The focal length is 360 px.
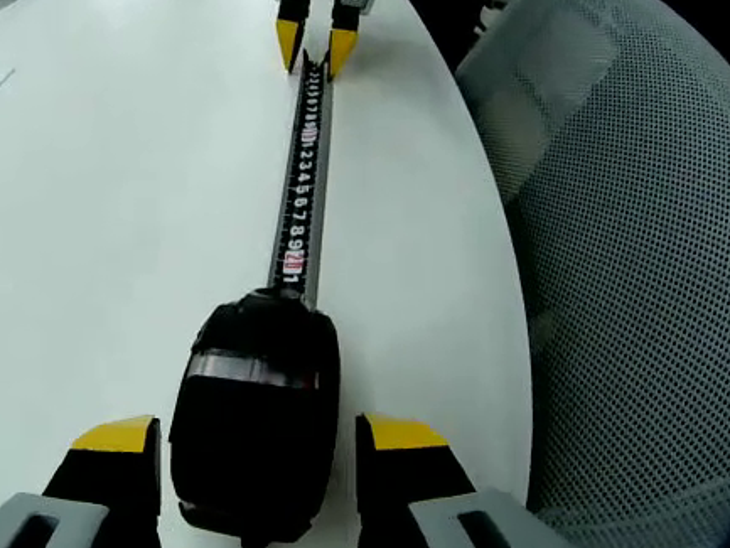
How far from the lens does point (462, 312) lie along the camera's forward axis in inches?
7.81

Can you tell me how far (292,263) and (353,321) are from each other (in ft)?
0.148

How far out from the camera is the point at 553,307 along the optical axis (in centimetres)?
21.6

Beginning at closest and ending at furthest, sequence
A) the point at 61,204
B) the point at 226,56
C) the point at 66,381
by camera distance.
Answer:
1. the point at 66,381
2. the point at 61,204
3. the point at 226,56

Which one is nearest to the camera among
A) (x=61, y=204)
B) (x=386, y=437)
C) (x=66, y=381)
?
(x=386, y=437)

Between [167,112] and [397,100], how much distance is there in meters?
0.195

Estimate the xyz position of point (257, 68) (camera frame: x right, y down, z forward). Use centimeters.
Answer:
(-9.1, -19.1, 28.2)

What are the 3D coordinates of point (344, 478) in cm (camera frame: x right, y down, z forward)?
(-0.4, 9.4, 14.8)

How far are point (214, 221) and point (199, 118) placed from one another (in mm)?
106

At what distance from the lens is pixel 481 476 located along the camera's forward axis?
158mm

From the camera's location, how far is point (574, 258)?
21.1 cm

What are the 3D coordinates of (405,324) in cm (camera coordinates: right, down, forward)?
(2.2, 2.7, 18.9)

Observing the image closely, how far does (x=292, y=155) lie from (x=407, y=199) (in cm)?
8.2

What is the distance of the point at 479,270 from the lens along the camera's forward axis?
0.214m

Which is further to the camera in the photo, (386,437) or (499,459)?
(499,459)

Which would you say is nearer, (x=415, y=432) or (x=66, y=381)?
(x=415, y=432)

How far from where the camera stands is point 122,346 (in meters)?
0.152

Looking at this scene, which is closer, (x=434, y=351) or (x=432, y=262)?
(x=434, y=351)

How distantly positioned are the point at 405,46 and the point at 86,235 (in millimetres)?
367

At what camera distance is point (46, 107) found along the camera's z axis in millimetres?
225

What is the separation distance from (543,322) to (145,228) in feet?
0.859

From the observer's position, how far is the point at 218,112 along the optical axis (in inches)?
9.64

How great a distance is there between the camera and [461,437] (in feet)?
0.544
